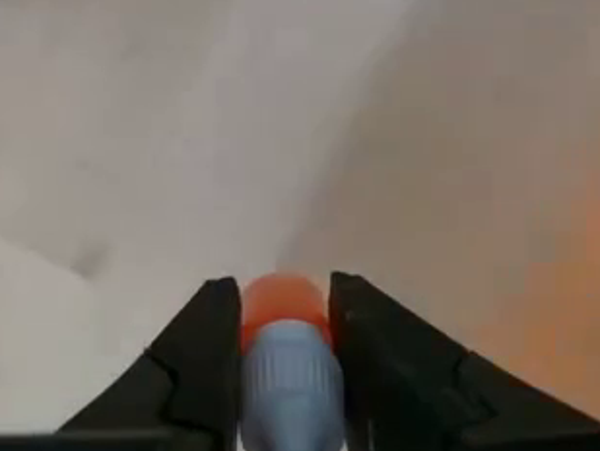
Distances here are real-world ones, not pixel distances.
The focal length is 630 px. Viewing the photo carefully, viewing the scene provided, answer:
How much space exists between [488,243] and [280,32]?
0.282 ft

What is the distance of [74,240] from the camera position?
18.9cm

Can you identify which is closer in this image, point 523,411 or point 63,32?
point 523,411

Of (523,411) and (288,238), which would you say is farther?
(288,238)

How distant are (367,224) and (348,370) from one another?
0.104 m

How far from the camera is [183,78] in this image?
0.592 feet

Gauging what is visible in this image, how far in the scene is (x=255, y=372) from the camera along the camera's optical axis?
0.291 ft

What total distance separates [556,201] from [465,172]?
0.088ft

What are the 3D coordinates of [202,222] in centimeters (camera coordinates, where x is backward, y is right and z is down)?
(-18.9, -3.0, -0.1)

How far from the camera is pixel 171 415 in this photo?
61 millimetres

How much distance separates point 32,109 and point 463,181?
0.130m

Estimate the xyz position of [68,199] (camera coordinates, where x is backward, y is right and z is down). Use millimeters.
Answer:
(-187, -71, -8)

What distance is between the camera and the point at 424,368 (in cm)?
7.3

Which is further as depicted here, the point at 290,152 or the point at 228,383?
the point at 290,152

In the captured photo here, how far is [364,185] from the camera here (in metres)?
0.188

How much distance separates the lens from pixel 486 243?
191mm

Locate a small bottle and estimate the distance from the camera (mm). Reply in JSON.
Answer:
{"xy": [290, 387], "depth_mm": 86}

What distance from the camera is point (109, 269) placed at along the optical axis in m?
0.191
